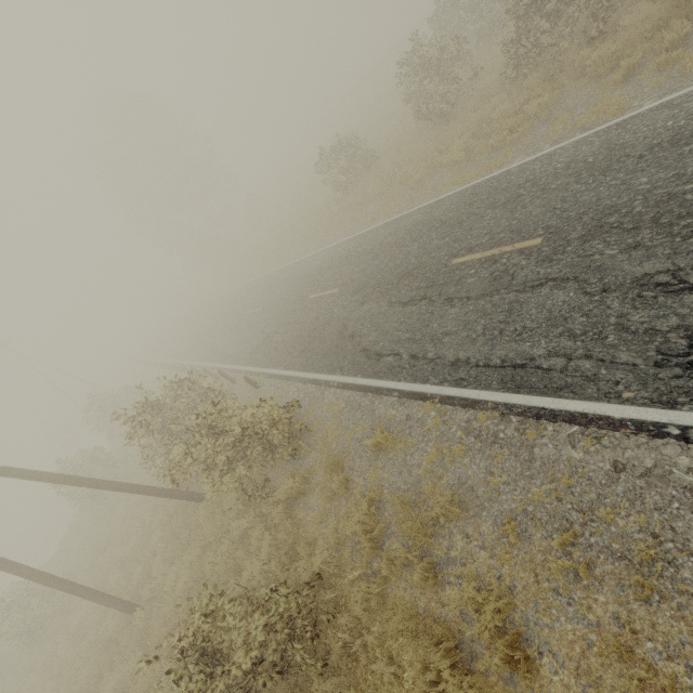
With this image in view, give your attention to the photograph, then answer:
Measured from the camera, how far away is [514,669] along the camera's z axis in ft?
13.2

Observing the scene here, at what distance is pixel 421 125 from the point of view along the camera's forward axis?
16.7 meters

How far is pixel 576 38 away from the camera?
428 inches

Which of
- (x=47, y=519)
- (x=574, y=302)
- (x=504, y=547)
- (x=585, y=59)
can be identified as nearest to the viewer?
(x=504, y=547)

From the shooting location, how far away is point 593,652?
371cm

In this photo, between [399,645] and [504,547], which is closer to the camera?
[504,547]

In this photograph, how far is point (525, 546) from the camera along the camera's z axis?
4668 mm

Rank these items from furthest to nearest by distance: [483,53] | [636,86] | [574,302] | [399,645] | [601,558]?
[483,53], [636,86], [574,302], [399,645], [601,558]

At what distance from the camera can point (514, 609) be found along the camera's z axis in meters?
4.37

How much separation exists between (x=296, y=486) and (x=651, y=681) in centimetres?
639

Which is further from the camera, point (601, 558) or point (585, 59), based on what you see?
point (585, 59)

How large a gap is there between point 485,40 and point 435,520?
74.0 feet

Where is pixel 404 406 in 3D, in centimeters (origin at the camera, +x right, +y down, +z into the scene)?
(128, 133, 768)

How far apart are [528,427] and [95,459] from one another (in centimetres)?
2206

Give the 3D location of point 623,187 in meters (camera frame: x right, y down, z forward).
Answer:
(5.26, -3.01, 6.58)

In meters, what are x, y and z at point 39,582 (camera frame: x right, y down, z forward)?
(-8.05, 6.18, 9.09)

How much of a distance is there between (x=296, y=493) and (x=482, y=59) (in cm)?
2193

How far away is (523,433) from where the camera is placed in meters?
5.52

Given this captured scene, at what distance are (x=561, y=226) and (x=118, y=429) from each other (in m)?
25.9

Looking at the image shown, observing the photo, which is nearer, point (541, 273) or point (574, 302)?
point (574, 302)

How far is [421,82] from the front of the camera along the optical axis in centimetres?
1684
